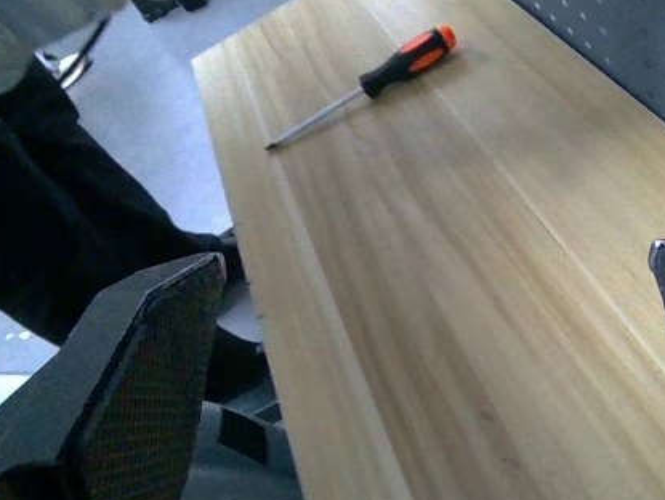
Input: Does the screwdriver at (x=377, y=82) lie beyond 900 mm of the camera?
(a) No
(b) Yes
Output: a
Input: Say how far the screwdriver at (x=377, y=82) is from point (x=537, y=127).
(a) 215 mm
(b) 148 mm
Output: b
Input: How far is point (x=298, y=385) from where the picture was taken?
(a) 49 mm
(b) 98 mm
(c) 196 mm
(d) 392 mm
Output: d
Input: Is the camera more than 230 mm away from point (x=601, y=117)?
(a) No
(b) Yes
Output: b
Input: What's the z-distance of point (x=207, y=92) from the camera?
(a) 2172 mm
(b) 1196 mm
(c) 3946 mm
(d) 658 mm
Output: d
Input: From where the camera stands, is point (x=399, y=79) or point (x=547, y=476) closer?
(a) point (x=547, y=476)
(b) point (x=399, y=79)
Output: a
